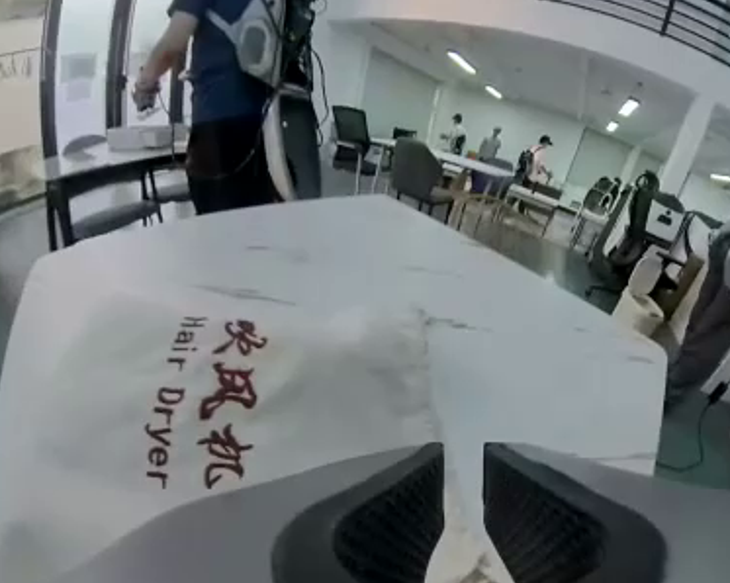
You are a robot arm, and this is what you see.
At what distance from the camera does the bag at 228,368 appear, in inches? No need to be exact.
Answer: 8 inches
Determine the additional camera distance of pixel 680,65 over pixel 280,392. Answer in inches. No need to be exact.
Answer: 55 inches
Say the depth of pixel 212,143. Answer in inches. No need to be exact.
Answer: 39 inches
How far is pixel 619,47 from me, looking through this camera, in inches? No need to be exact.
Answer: 78 inches
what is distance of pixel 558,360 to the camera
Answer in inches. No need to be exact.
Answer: 11 inches
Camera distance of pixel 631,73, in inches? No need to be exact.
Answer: 86 inches
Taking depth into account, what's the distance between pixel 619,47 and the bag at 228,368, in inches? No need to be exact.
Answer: 174 inches
